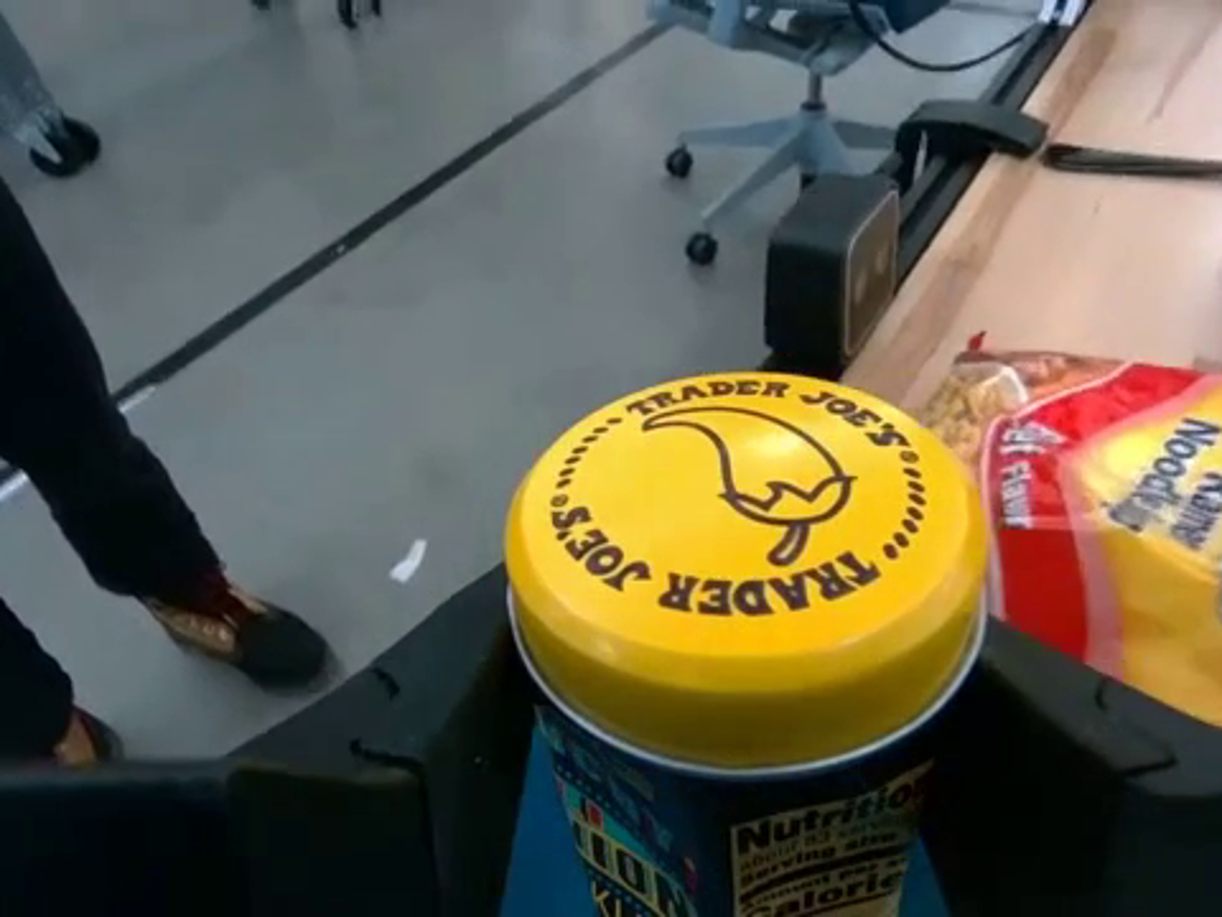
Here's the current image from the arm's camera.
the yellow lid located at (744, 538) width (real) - 4.3 cm
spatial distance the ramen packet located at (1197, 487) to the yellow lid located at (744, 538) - 15.0 cm
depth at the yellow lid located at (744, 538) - 7.5 cm
